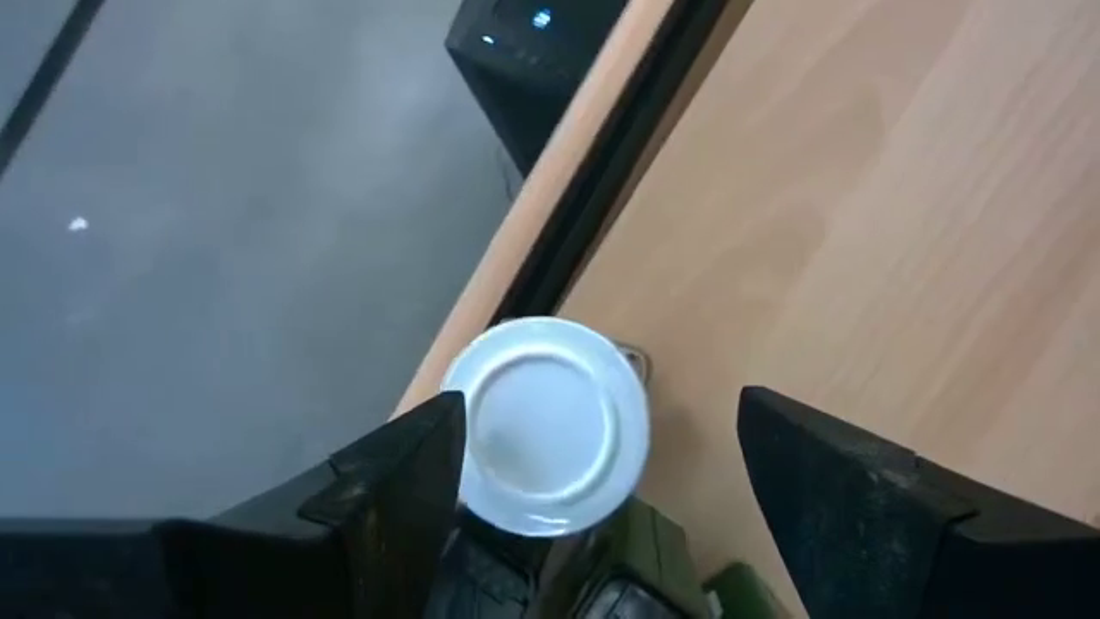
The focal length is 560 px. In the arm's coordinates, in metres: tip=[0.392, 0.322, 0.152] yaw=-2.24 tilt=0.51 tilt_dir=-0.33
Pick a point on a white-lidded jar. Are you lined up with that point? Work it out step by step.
White-lidded jar: at (549, 427)
Where the gripper would land: (605, 411)
Error right in the picture ≈ -0.011 m
Error up in the picture ≈ -0.004 m
Picture right, in the arm's axes = (cos(yaw), sin(yaw)) = (cos(-2.24), sin(-2.24)) = (-0.620, -0.784)
Picture up, in the arm's axes = (-sin(yaw), cos(yaw)) = (0.784, -0.620)
Move = error right × picture right + error up × picture up = -0.011 × (-0.620, -0.784) + (-0.004) × (0.784, -0.620) = (0.004, 0.011) m
Target = tip + move = (0.392, 0.322) + (0.004, 0.011) = (0.396, 0.333) m
Distance to move = √(0.004² + 0.011²) = 0.012 m
Lined up (within 0.02 m)? 0.012 < 0.02, so yes
